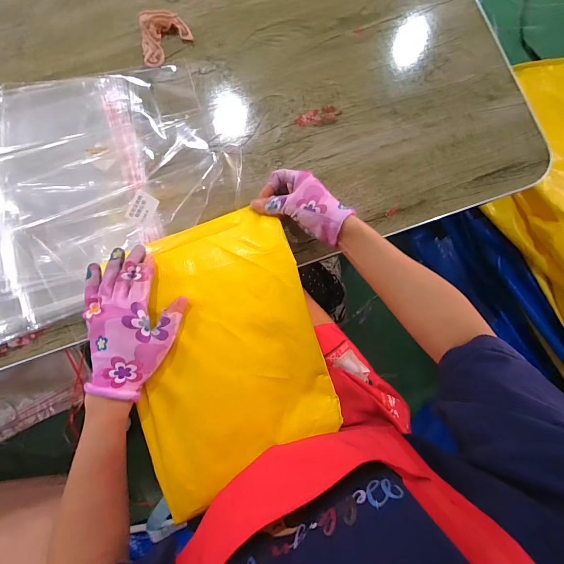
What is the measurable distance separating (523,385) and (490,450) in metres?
0.084

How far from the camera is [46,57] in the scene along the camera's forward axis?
1.683 feet

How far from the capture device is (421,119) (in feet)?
1.667

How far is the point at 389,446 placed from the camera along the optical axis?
316 millimetres

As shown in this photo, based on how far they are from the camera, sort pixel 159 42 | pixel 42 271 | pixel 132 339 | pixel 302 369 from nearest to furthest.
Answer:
1. pixel 132 339
2. pixel 302 369
3. pixel 42 271
4. pixel 159 42

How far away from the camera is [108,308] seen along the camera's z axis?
1.149 ft

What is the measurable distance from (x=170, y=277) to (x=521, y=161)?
56.2cm

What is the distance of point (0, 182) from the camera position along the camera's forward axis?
0.463 metres

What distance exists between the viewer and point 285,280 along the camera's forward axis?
395 mm

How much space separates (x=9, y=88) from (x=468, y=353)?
731 mm

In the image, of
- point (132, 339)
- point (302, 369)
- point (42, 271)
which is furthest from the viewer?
point (42, 271)

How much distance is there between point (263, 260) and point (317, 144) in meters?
0.229

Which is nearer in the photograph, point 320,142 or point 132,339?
point 132,339

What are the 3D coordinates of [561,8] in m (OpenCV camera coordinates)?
(1.062, -1.038, 1.206)

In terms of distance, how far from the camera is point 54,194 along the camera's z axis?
1.533ft

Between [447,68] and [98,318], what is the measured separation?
63.5 cm

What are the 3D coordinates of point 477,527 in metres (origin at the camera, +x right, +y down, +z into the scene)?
(0.127, 0.159, 0.206)

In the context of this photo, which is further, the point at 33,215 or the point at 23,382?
the point at 23,382

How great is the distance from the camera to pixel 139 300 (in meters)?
0.352

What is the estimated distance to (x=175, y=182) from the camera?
1.564ft

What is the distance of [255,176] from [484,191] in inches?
14.03

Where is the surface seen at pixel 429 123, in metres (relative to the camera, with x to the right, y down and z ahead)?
(0.234, -0.252, 0.506)

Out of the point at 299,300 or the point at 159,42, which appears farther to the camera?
the point at 159,42
